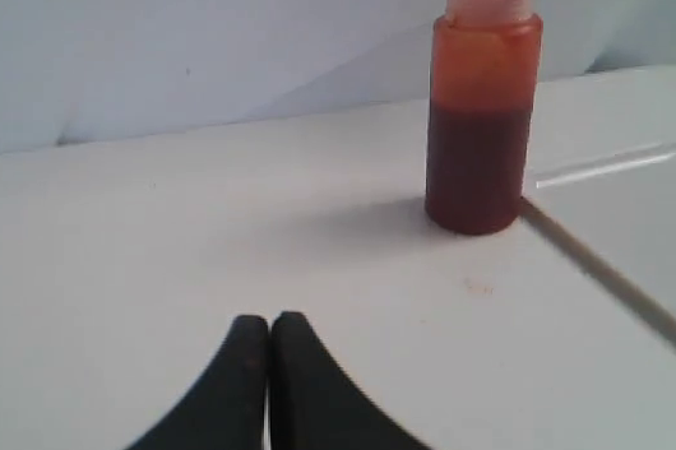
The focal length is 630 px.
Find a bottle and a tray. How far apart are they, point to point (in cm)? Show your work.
Bottle: at (484, 106), depth ~ 41.0 cm
Tray: at (612, 212), depth ~ 46.5 cm
Difference across the image ~ 13.2 cm
Depth difference = 46.5 - 41.0 = 5.5 cm
Distance = sqrt(difference across the image**2 + depth difference**2) = sqrt(13.2**2 + 5.5**2) = 14.3 cm
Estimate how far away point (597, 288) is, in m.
0.400
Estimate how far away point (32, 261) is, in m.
0.491
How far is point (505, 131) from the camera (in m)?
0.418
